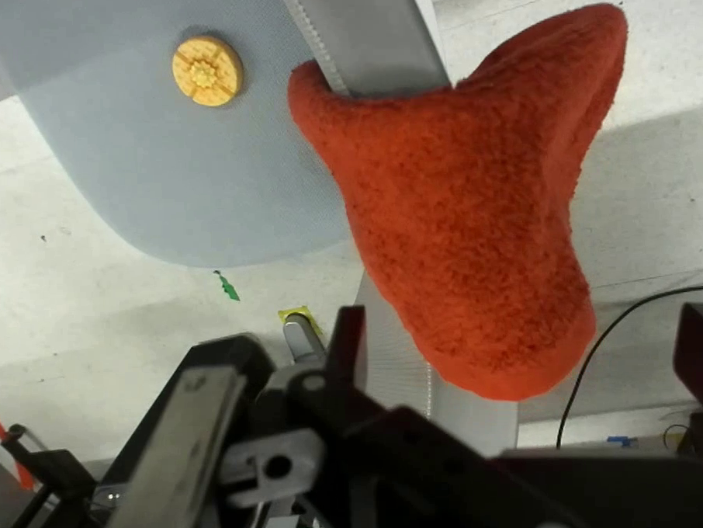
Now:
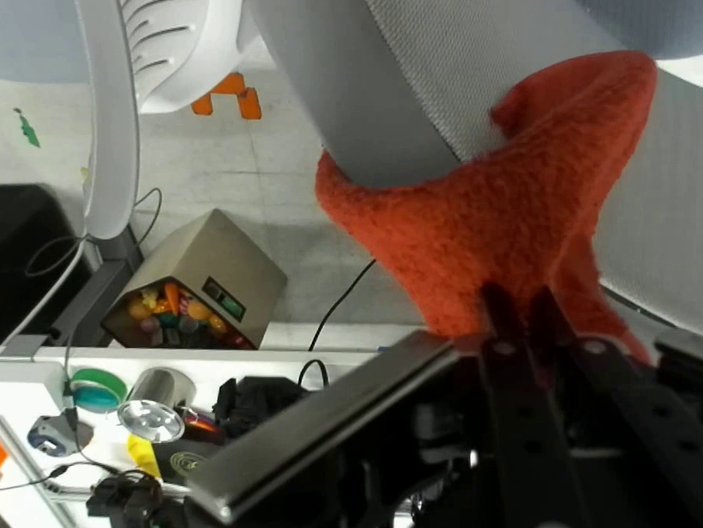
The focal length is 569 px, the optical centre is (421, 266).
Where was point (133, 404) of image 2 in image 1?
out of view
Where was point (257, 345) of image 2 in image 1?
hidden
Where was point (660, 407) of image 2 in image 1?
on the gripper
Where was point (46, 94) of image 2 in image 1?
[239, 251]
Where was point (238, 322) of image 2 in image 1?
hidden
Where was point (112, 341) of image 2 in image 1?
hidden
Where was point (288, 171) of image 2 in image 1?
hidden
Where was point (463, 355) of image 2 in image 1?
on the gripper
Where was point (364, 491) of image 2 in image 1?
on the gripper
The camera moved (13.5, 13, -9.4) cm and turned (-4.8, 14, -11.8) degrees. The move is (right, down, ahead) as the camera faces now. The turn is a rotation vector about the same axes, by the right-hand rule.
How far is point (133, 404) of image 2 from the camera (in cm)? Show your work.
Match in image 1: out of view, so can't triangulate
Estimated depth ≈ 82.3 cm
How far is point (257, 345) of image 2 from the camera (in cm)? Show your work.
Match in image 1: hidden, so can't triangulate
Estimated depth ≈ 134.3 cm
